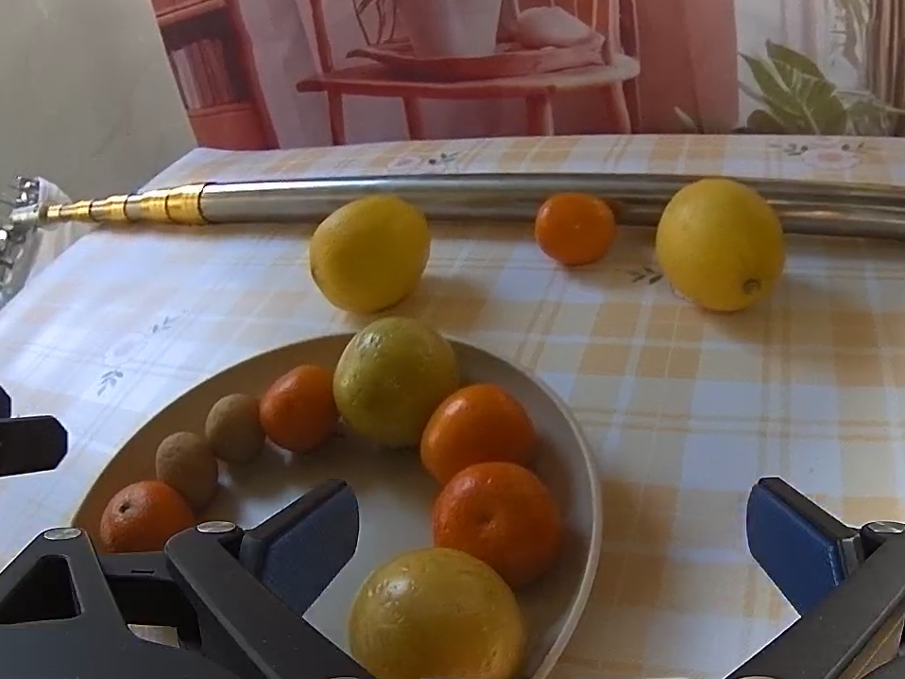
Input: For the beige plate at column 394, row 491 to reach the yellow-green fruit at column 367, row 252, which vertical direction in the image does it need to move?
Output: up
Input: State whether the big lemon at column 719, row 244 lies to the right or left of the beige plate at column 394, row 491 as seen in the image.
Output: right
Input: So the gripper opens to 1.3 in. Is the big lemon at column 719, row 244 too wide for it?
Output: yes
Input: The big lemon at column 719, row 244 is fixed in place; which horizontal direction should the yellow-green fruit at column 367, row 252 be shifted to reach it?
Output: right
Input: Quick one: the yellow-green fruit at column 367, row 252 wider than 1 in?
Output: yes
